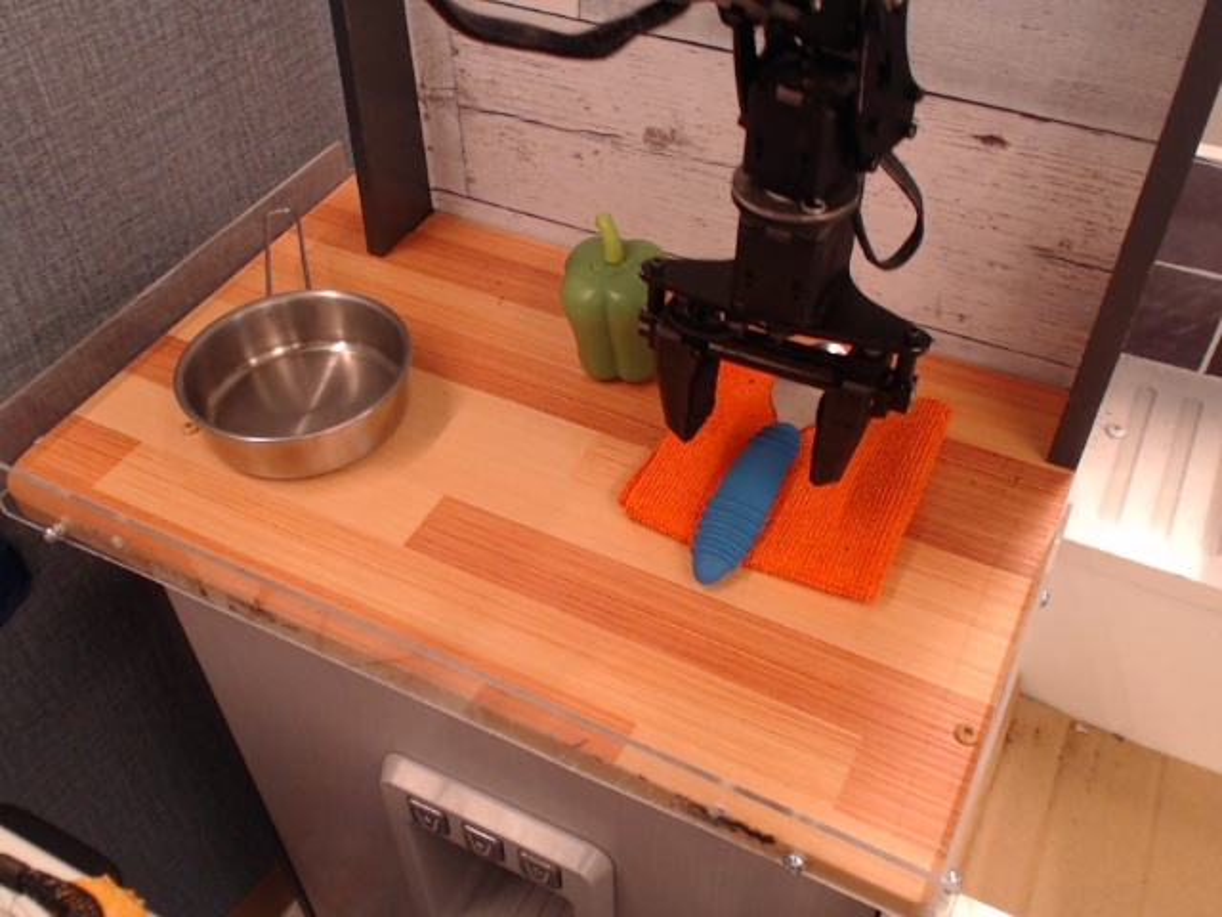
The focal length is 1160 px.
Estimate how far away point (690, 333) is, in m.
0.410
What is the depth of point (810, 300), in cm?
37.6
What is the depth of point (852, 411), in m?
0.390
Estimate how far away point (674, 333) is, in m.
0.406
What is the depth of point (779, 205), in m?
0.353
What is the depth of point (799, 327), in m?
0.383
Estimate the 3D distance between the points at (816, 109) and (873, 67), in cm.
2.0
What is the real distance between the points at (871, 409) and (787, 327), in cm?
4.2
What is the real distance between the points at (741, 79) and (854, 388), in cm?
10.6
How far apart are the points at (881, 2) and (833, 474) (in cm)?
16.5
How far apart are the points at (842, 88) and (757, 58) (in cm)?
3.1
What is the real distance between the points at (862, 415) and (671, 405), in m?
0.073
